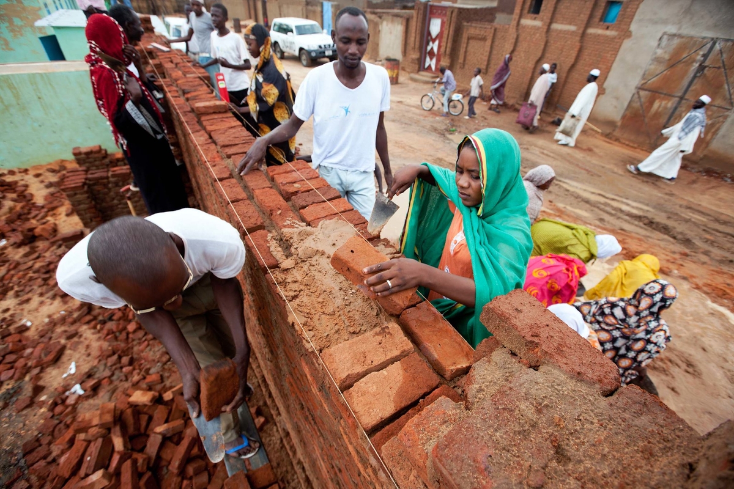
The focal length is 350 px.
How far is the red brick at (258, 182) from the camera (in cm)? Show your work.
Opposite edges: (242, 176), (271, 186)
True size ≈ 21.9 cm
Size in pixels = √((271 - 242)² + (186 - 176)²) = 31 px
Distance = focal length × true size / size in pixels = 350 × 21.9 / 31 = 247.3 cm
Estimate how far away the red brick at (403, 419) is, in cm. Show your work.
Opposite edges: (372, 443), (455, 390)
True size ≈ 33.6 cm
Size in pixels = √((455 - 372)² + (443 - 390)²) = 98 px
Distance = focal length × true size / size in pixels = 350 × 33.6 / 98 = 120.0 cm
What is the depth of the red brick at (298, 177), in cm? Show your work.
Opposite edges: (273, 180), (317, 172)
True size ≈ 31.6 cm
Size in pixels = √((317 - 273)² + (180 - 172)²) = 45 px
Distance = focal length × true size / size in pixels = 350 × 31.6 / 45 = 245.8 cm
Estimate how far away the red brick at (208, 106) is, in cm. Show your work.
Opposite edges: (192, 108), (228, 105)
True size ≈ 35.6 cm
Size in pixels = √((228 - 192)² + (108 - 105)²) = 36 px
Distance = focal length × true size / size in pixels = 350 × 35.6 / 36 = 346.1 cm
